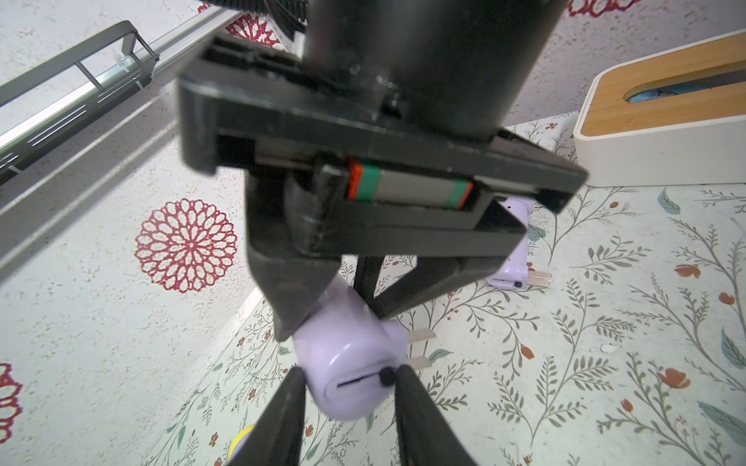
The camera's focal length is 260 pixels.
My hand camera: how far up or down to the wooden lid at x=662, y=109 from my aim?
Should be 7.3 cm up.
What distance along the pointing axis separates the jaws from the wooden lid at x=662, y=109?
18.8 cm or so.
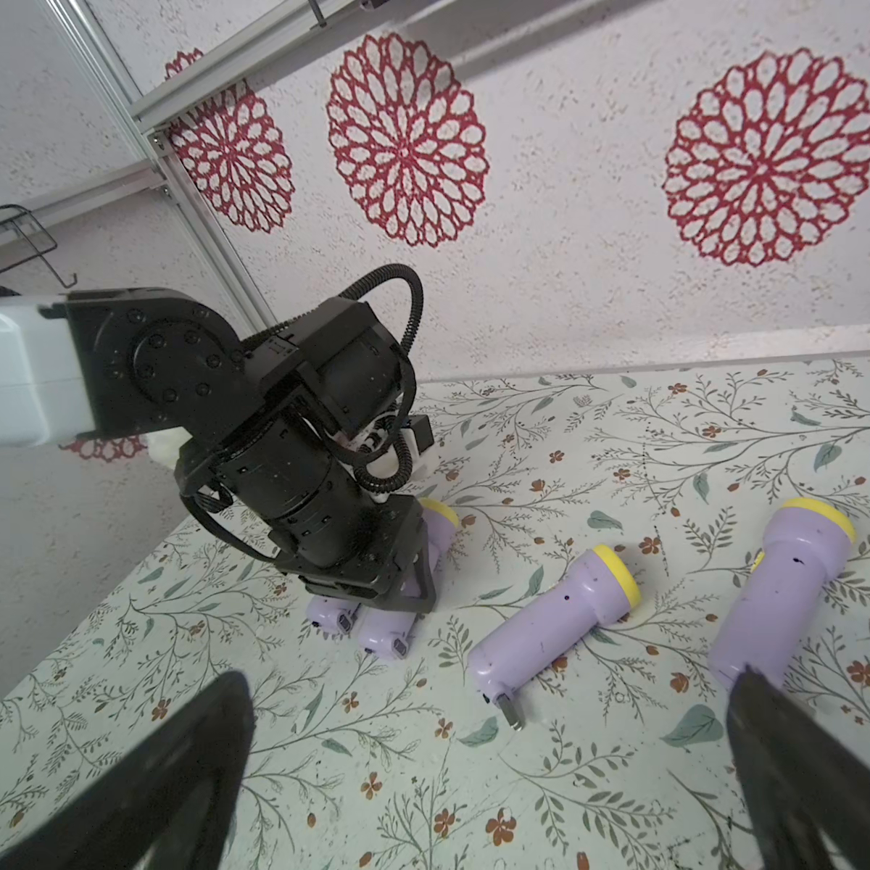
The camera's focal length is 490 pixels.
What distance along the pointing axis separates the jaws from the loose flashlight at x=554, y=626?
17.1 cm or so.
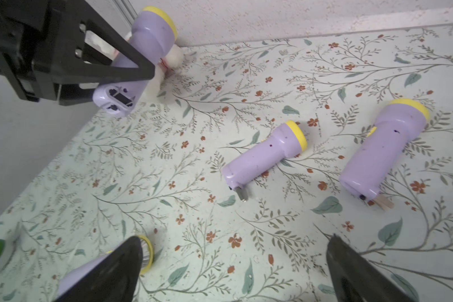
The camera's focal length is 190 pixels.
What distance along the pointing axis separates the jaws from the dark plug at x=121, y=100?
11.3 cm or so.
